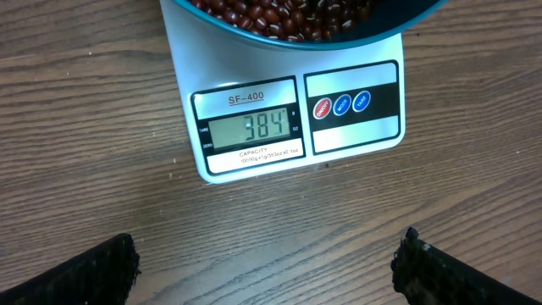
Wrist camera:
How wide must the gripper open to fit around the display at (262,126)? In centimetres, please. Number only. 1.8
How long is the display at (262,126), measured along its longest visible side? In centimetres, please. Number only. 5.1
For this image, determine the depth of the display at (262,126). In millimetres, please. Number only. 184
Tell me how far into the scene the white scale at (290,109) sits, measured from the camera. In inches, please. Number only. 7.3
